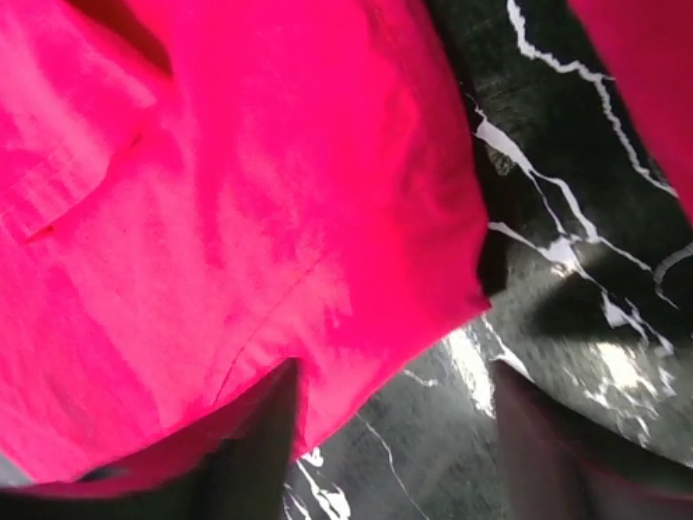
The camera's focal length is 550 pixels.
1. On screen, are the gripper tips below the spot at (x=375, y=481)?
Nope.
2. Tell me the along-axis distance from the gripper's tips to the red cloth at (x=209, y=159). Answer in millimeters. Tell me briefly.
About 72 millimetres, forward only.
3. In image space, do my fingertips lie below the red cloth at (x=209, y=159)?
Yep.
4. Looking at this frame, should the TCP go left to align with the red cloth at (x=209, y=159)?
Yep
